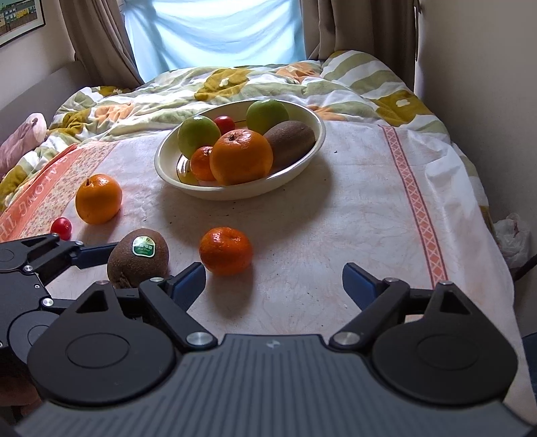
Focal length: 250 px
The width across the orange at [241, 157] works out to 57 millimetres.
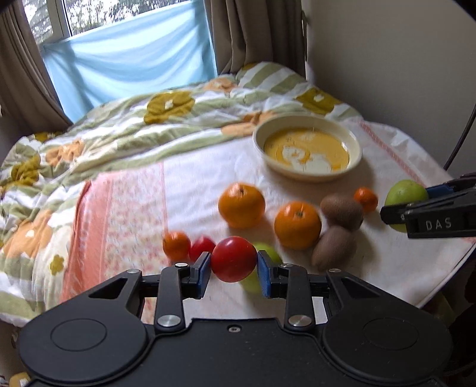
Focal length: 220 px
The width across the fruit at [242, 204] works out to 58 millimetres.
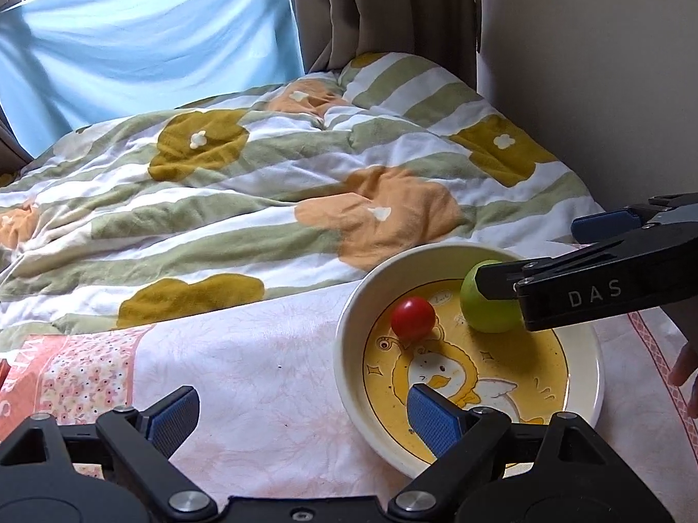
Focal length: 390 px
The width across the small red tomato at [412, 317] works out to 33 millimetres.
